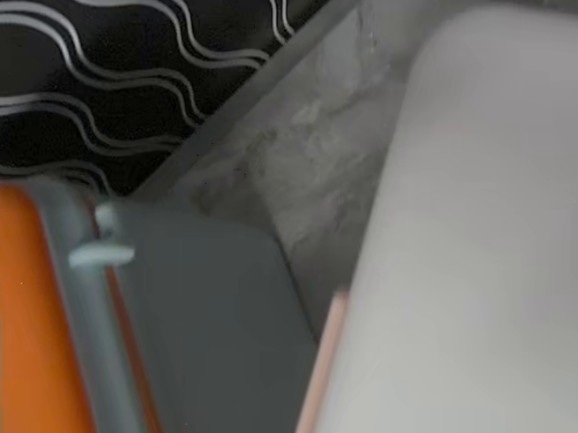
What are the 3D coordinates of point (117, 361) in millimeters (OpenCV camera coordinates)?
(-53, 45, 229)

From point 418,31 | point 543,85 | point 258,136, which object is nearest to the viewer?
point 543,85

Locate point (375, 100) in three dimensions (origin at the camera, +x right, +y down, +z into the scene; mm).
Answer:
(52, -63, 343)

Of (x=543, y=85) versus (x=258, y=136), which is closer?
(x=543, y=85)

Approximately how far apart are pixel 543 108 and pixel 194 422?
168 millimetres

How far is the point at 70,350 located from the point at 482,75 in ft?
0.52

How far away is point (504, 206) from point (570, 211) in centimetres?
1.6

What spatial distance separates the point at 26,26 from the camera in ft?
1.11

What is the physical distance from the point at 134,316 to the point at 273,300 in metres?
0.10

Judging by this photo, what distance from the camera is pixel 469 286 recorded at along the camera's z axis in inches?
5.52

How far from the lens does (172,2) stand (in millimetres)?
353

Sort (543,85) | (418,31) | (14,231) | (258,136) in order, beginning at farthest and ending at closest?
(258,136), (418,31), (14,231), (543,85)

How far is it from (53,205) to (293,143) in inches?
6.07

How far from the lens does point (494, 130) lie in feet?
0.46

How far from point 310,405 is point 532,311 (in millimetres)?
65

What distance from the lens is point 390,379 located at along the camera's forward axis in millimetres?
149

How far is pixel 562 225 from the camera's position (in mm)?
129

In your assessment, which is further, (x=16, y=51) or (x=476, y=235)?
(x=16, y=51)

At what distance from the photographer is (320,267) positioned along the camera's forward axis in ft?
1.15

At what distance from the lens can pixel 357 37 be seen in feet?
1.16

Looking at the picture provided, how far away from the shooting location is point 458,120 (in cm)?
14.7

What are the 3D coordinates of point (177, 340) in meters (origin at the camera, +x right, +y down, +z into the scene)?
(-0.038, 0.044, 0.256)

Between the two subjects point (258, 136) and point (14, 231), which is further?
point (258, 136)
